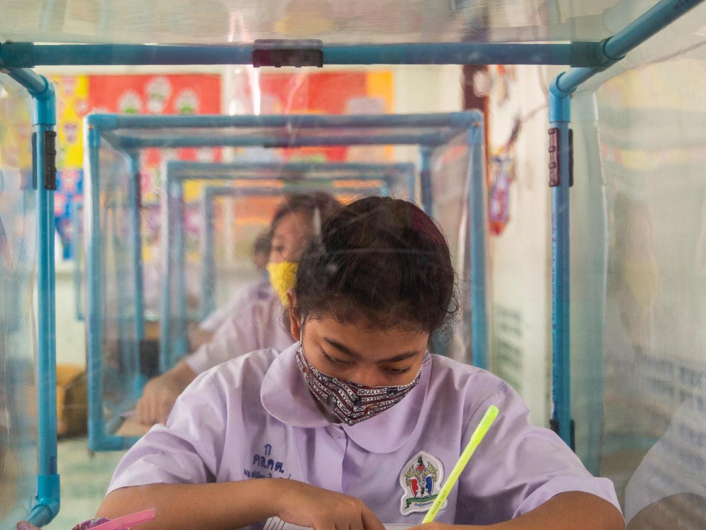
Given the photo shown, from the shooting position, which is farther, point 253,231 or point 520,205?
point 520,205

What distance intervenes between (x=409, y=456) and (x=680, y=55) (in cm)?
56

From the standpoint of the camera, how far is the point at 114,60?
1261 millimetres

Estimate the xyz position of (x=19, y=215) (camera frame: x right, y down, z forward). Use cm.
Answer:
(-49, -7, 132)

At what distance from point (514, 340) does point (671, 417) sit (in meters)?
1.52

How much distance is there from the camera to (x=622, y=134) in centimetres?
124

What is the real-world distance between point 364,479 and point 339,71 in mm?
698

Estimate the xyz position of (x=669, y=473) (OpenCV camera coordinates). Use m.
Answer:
(0.36, 0.24, 1.08)

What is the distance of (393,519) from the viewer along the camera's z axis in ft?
3.73

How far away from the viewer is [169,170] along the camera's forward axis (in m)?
2.43

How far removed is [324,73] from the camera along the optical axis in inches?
57.5

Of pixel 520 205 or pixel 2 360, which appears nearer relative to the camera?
pixel 2 360

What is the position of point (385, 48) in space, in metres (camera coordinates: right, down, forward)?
(0.04, -0.30, 1.31)

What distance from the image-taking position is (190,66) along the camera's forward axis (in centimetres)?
133

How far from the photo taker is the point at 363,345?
1.05 m

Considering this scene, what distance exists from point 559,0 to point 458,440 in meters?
0.53

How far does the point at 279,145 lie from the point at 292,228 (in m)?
0.39

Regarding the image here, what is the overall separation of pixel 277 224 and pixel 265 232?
7 centimetres

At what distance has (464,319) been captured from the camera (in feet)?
5.52

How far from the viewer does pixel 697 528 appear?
3.06ft

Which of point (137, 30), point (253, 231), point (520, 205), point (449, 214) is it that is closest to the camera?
point (137, 30)

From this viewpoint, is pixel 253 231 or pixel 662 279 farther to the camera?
pixel 253 231

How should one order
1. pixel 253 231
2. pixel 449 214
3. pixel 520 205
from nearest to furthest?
pixel 449 214 → pixel 253 231 → pixel 520 205
